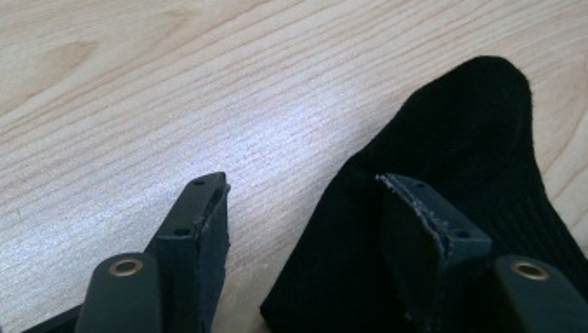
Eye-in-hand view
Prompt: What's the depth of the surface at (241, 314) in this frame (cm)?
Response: ~10.0 cm

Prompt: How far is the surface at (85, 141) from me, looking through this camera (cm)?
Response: ~11.1 cm

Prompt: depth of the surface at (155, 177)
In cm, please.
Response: ~11.1 cm

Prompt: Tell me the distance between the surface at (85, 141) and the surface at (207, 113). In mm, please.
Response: ~38 mm

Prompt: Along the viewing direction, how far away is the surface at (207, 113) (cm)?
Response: ~12.5 cm

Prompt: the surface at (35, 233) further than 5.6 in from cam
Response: no

